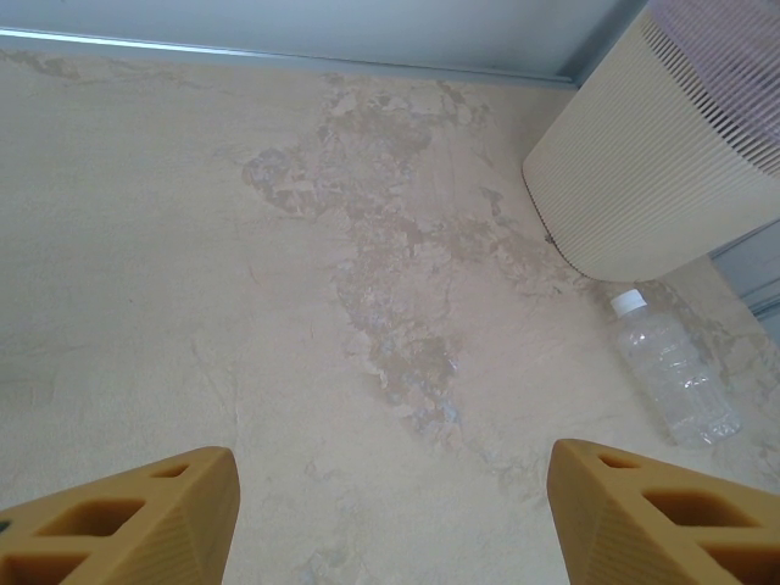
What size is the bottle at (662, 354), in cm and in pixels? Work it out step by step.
True size ≈ 15.9 cm
Edge pixels: (625, 293), (716, 440)
Size in pixels = √((716 - 625)² + (440 - 293)²) = 173 px
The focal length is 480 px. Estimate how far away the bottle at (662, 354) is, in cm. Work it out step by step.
Distance = focal length · true size / size in pixels = 480 · 15.9 / 173 = 44.1 cm
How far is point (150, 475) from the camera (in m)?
0.078
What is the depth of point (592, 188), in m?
0.504
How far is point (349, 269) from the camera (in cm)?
41.5
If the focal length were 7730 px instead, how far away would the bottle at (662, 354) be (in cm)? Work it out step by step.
Distance = focal length · true size / size in pixels = 7730 · 15.9 / 173 = 710.4 cm
